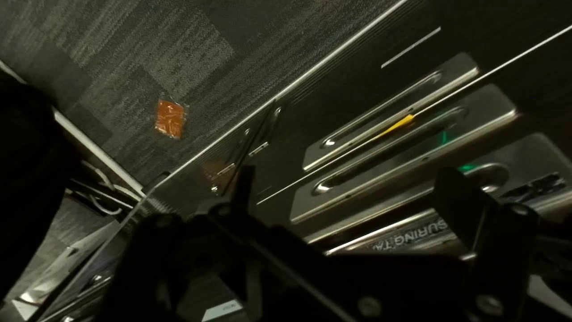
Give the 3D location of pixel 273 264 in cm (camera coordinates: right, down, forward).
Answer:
(-0.4, 2.6, 8.5)

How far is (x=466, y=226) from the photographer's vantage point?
134mm

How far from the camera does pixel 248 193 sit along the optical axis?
129 mm

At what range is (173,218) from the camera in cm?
10.9

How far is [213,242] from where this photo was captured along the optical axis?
0.372ft

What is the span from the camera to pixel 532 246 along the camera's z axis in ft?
0.29

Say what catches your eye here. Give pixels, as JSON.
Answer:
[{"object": "orange packet", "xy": [170, 118]}, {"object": "thin yellow strip", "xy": [397, 125]}, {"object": "black metal cabinet", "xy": [286, 147]}, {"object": "grey carpet", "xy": [130, 44]}]

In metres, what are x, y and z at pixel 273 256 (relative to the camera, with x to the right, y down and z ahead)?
(-0.004, 0.024, 0.085)

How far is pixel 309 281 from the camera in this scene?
75mm

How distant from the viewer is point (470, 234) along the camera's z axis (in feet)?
0.43

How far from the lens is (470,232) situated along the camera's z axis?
0.430 feet
